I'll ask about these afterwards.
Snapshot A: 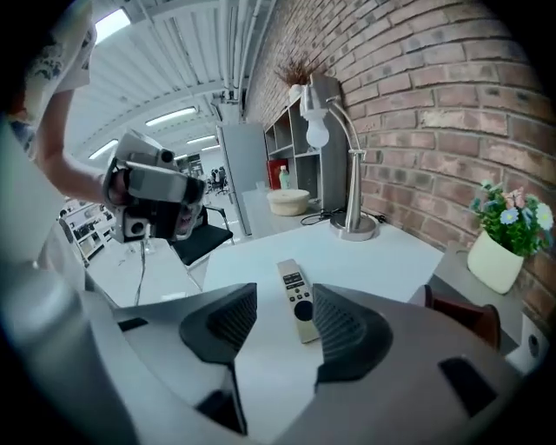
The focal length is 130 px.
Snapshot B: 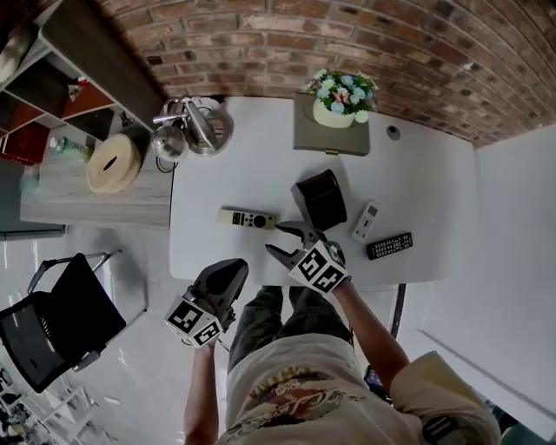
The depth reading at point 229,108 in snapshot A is 104.3 inches.
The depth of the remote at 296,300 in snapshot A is 8.1 inches.
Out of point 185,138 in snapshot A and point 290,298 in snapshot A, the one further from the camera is point 185,138 in snapshot A.
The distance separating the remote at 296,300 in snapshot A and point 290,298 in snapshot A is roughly 0.4 inches.
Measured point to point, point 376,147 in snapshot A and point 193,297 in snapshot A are 22.8 inches apart.
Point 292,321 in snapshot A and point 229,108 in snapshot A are 165.0 inches apart.
